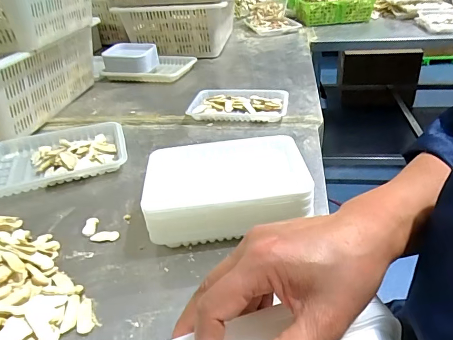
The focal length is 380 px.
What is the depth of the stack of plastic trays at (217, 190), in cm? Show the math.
Endpoints: (141, 205), (313, 180)
Real size: about 26.7 cm
Size in the image = sqrt((313 - 141)^2 + (205 - 180)^2) = 174 px
Depth = focal length * real size / size in the image = 380 * 26.7 / 174 = 58.3 cm
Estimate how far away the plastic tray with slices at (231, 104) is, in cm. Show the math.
Endpoints: (188, 106), (287, 106)
Real size: about 24.9 cm
Size in the image = 287 - 188 = 99 px
Depth = focal length * real size / size in the image = 380 * 24.9 / 99 = 95.6 cm
